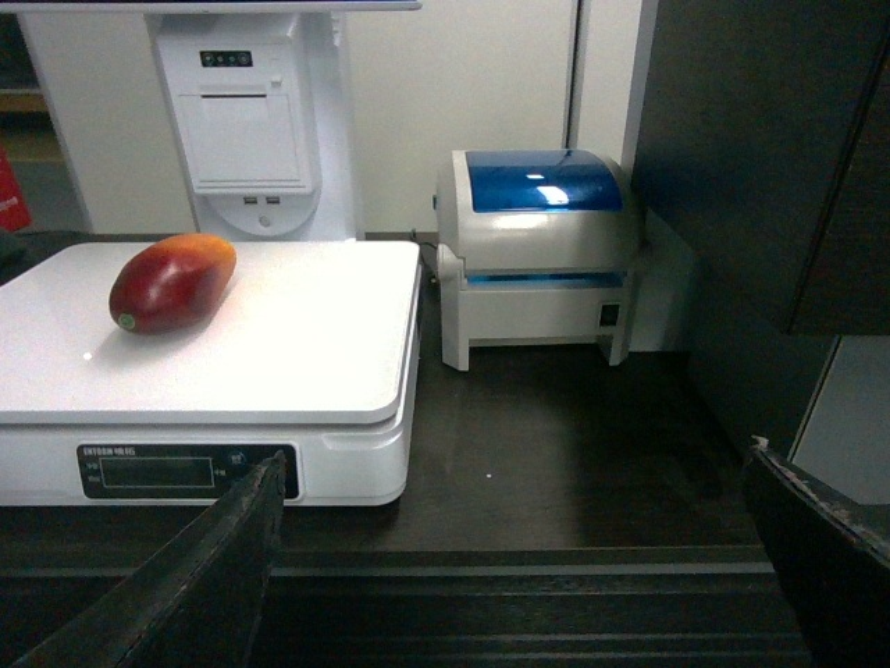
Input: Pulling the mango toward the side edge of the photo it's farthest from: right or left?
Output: right
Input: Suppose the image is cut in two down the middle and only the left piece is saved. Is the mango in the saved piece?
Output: yes
